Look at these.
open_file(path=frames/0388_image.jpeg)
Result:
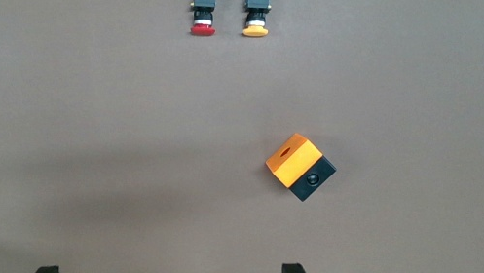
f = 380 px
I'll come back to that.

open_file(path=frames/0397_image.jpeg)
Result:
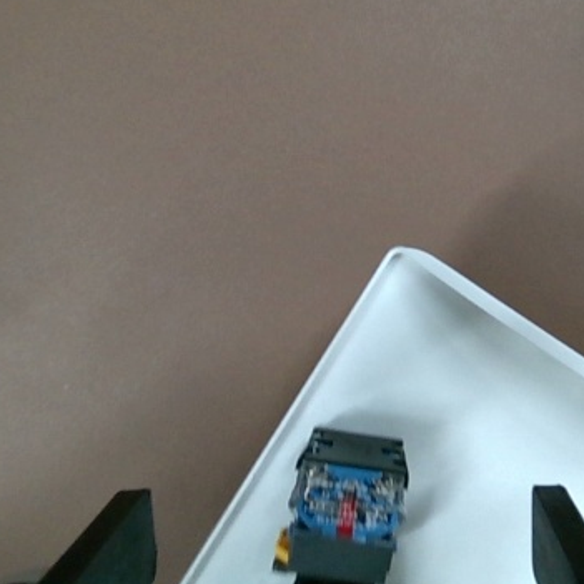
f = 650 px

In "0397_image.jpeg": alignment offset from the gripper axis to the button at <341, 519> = Left 0 inches, down 1 inch
